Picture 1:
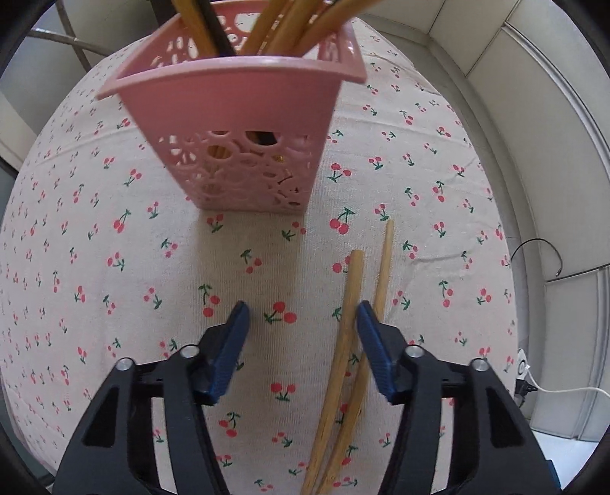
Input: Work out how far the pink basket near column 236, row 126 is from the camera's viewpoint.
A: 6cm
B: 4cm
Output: A
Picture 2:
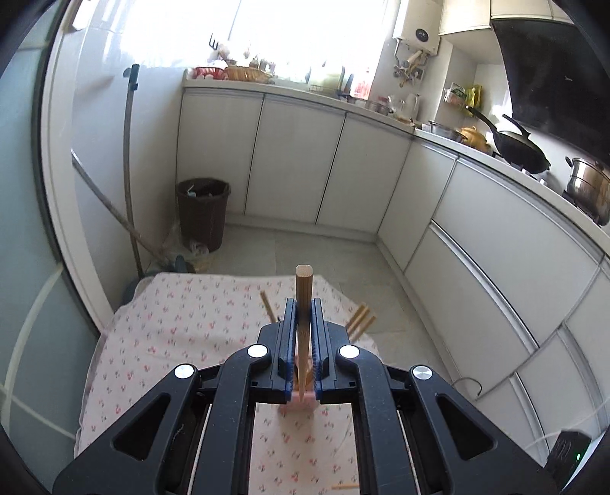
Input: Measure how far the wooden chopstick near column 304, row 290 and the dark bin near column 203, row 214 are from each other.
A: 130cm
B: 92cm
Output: B
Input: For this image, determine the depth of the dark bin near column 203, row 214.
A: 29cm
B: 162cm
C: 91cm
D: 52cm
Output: C
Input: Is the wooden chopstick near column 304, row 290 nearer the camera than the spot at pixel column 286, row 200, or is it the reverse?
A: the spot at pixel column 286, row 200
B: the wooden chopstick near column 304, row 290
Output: B
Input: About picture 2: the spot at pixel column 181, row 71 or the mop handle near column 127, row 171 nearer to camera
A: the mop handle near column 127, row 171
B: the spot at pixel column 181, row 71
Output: A
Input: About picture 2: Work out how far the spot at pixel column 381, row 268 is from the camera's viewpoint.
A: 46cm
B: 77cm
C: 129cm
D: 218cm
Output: C
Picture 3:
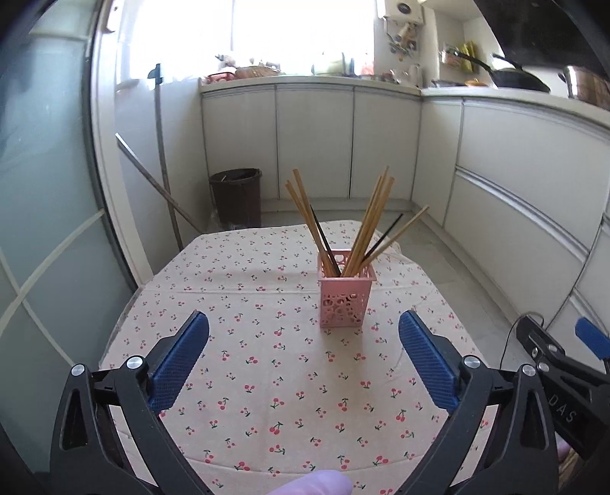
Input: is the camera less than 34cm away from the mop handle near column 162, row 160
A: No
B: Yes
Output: A
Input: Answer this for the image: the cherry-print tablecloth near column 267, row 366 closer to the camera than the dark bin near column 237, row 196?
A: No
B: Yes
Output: B
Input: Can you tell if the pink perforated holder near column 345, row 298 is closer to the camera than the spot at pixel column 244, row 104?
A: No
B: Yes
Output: B
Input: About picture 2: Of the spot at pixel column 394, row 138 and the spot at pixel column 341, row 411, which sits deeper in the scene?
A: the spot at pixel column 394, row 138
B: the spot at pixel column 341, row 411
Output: A
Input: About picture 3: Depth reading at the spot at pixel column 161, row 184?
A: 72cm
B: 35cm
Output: A
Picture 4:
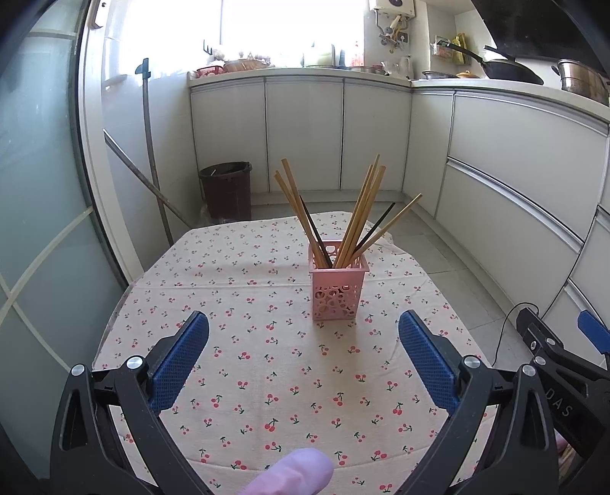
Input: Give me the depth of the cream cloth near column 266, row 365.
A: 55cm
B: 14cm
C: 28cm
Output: C
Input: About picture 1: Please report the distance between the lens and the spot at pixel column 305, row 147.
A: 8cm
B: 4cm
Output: A
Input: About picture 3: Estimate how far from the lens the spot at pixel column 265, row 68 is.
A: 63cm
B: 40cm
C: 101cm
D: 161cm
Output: C
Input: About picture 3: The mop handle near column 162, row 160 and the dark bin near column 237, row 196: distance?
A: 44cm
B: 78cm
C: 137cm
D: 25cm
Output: A
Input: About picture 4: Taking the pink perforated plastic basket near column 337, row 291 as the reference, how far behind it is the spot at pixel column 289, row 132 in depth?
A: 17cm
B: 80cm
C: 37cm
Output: B
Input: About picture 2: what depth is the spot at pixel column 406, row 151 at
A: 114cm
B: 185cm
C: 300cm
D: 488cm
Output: A
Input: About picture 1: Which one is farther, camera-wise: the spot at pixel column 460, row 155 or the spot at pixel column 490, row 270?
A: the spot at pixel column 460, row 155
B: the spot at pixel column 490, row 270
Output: A
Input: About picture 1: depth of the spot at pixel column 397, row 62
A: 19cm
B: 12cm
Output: A
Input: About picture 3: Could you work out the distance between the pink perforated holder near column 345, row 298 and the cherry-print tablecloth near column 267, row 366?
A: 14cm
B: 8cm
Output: A
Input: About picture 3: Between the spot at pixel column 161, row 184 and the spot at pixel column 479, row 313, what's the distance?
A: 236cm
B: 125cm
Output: B
